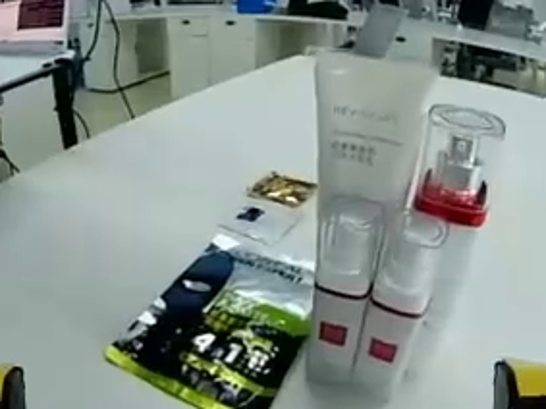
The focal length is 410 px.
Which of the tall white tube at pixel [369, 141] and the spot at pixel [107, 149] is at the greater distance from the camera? spot at pixel [107, 149]
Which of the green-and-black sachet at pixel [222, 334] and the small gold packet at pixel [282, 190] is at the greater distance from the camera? small gold packet
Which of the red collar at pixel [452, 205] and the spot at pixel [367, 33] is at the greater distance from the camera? spot at pixel [367, 33]
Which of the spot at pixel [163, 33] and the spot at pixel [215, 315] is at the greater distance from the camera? spot at pixel [163, 33]
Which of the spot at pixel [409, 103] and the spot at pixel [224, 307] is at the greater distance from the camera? spot at pixel [224, 307]
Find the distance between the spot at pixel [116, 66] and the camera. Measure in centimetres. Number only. 327.7
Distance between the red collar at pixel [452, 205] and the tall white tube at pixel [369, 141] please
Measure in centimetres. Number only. 5.0
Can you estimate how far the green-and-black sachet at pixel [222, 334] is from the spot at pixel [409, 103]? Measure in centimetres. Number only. 18.9
